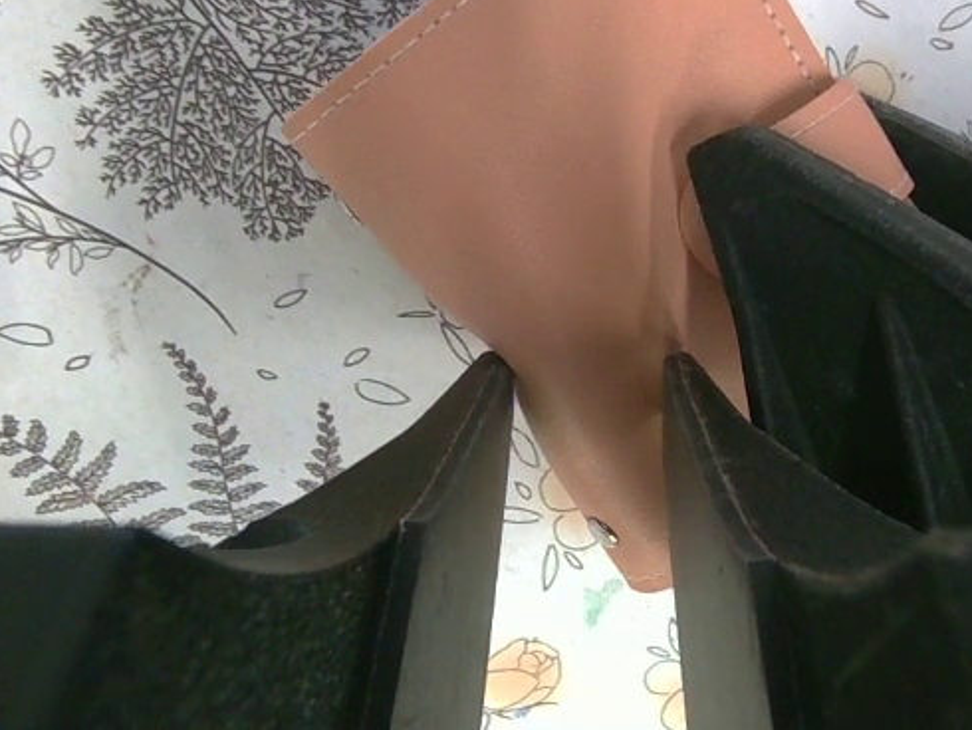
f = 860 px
How big is the sideways gap from the hand to the card holder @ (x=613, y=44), and which way in mm?
Answer:
4 mm right.
how far in front of the tool tip is the card holder, along the approach
Answer in mm.
Answer:
25 mm.
